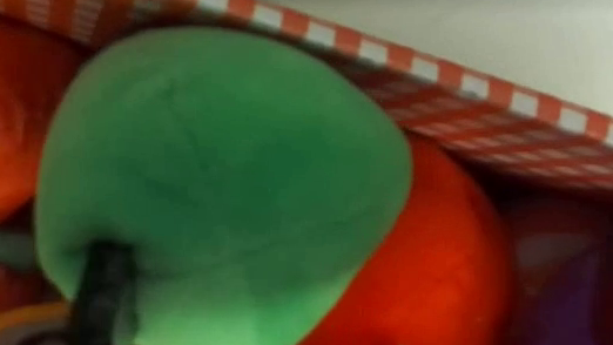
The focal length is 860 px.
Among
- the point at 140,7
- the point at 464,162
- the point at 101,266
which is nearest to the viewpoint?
the point at 101,266

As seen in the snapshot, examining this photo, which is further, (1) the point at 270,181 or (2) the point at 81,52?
(2) the point at 81,52

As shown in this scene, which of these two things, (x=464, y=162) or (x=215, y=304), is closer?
(x=215, y=304)

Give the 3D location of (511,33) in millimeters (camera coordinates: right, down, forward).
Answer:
(62, -43, 273)

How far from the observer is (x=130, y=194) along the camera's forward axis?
0.489 ft

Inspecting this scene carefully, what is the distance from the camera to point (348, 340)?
192 mm

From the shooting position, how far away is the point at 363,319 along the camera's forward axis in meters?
0.192

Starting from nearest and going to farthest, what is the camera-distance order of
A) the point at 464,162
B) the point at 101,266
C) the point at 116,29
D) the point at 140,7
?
the point at 101,266, the point at 140,7, the point at 116,29, the point at 464,162

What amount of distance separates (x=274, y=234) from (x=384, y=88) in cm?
4.4

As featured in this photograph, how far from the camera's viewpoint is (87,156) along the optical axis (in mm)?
150

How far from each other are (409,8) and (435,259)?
95 millimetres

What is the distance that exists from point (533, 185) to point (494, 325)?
0.049 m

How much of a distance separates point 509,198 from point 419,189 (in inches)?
2.31

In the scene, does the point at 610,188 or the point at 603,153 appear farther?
the point at 610,188

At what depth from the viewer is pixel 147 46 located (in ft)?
0.511

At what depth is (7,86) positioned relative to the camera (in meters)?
0.186

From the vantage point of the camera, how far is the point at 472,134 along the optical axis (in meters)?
0.203

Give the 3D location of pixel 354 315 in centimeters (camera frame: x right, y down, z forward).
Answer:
(1.0, 3.1, 19.2)

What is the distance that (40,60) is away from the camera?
194mm

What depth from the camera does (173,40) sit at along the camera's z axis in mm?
156

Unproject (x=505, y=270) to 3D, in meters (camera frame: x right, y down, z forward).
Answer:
(0.048, 0.024, 0.221)

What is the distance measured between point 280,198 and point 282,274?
0.014m

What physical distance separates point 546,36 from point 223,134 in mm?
157
